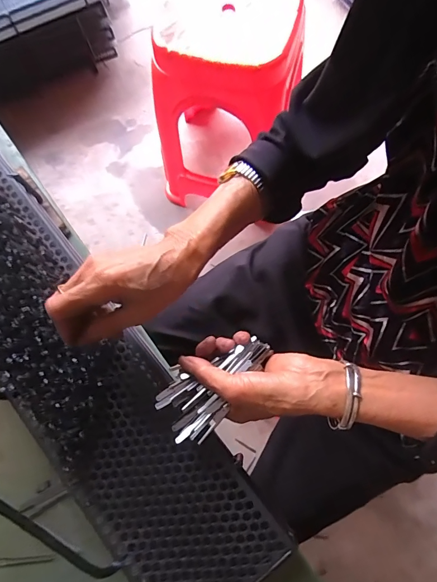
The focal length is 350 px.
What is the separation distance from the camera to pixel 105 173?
1.306 metres

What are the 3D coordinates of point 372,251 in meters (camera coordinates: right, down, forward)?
(0.149, -0.032, 0.337)

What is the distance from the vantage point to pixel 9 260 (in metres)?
0.397

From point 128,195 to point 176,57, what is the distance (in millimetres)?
544

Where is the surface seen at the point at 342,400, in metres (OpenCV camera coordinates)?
(0.106, 0.097, 0.282)

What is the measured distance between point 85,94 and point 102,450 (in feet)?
4.795

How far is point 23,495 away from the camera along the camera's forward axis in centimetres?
39.3

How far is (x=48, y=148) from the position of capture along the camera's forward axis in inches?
52.68

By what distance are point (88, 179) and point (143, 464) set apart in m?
1.148

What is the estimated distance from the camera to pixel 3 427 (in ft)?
1.395

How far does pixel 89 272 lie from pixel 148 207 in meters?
1.005

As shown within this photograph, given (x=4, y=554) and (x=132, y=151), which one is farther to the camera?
(x=132, y=151)

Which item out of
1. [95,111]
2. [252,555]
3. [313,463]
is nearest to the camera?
[252,555]

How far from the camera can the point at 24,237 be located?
41.3 cm

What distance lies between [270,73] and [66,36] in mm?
835

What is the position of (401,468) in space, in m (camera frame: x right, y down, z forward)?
(0.264, 0.260, 0.460)

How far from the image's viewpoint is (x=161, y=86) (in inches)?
33.90

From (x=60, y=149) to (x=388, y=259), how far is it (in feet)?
4.297

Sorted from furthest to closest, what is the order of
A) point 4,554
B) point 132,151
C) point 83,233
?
1. point 132,151
2. point 83,233
3. point 4,554

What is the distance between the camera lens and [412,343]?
0.349 metres

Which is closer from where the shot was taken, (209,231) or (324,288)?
(209,231)

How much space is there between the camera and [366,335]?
0.375 metres

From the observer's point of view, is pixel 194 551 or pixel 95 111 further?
pixel 95 111
